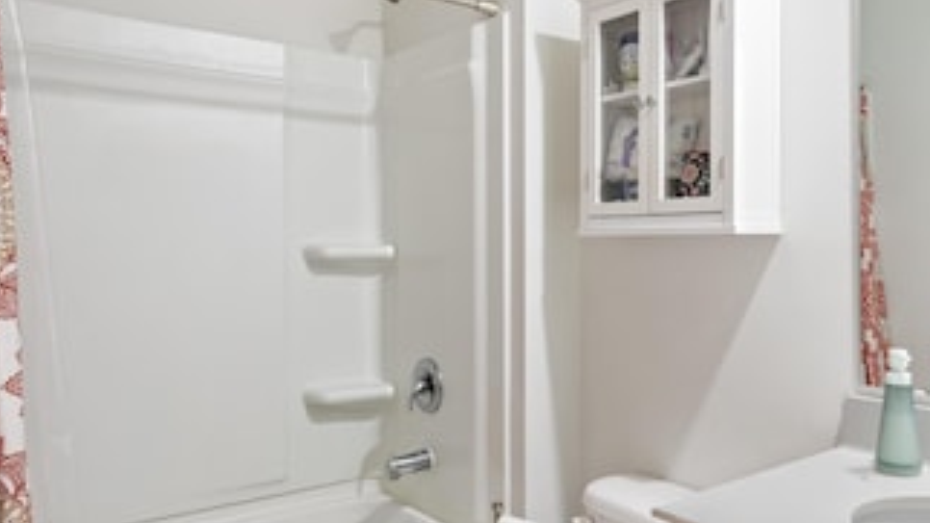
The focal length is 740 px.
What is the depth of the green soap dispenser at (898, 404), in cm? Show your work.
Endpoints: (898, 347), (898, 476)
Actual size ~ 22.6 cm
Apparent size = 476 - 347 = 129 px
Depth = focal length * actual size / apparent size = 740 * 22.6 / 129 = 129.6 cm
